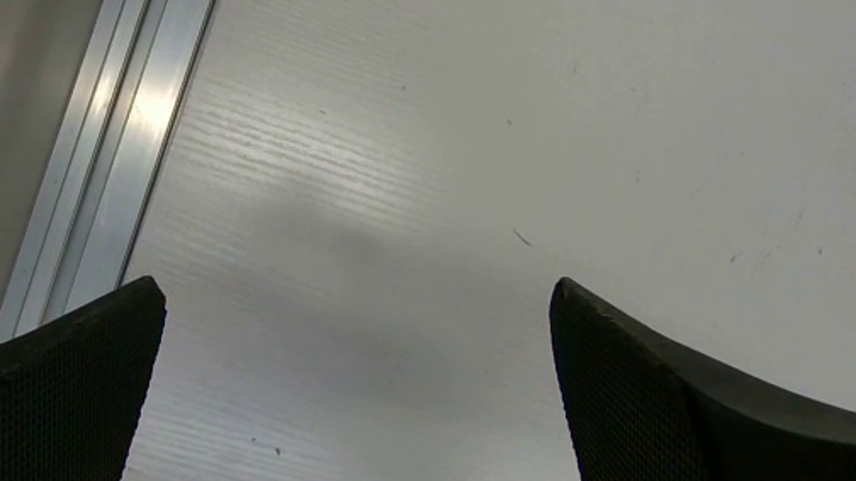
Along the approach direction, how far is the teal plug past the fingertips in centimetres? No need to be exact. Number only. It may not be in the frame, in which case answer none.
none
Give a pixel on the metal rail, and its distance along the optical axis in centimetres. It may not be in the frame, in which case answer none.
[143, 89], 31 cm
